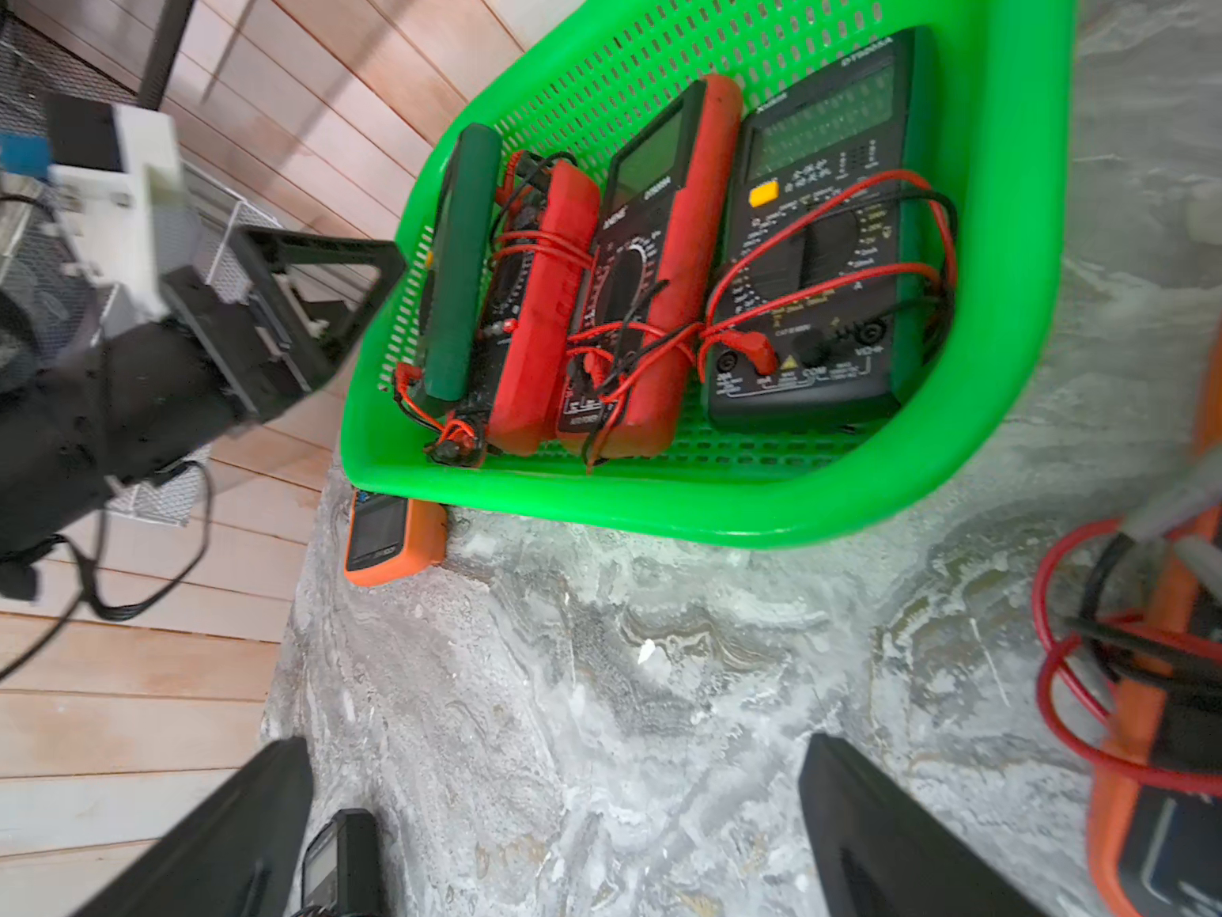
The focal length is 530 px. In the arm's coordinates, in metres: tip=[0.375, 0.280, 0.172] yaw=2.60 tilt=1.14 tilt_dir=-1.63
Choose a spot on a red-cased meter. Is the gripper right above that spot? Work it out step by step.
Red-cased meter: pixel (538, 313)
Going straight down, the gripper lands at: (866, 767)
Gap right in the picture: about -0.105 m
Gap up in the picture: about 0.221 m
Picture right, in the arm's axes = (cos(yaw), sin(yaw)) = (cos(2.60), sin(2.60)) = (-0.857, 0.516)
Picture up, in the arm's axes = (-sin(yaw), cos(yaw)) = (-0.516, -0.857)
Move = gap right * picture right + gap up * picture up = -0.105 * (-0.857, 0.516) + 0.221 * (-0.516, -0.857) = (-0.024, -0.244) m
Goal = tip + move = (0.375, 0.280) + (-0.024, -0.244) = (0.351, 0.036) m
Distance to move = sqrt((-0.024)^2 + (-0.244)^2) = 0.245 m
Lined up (within 0.02 m)? 0.245 >= 0.02, so no
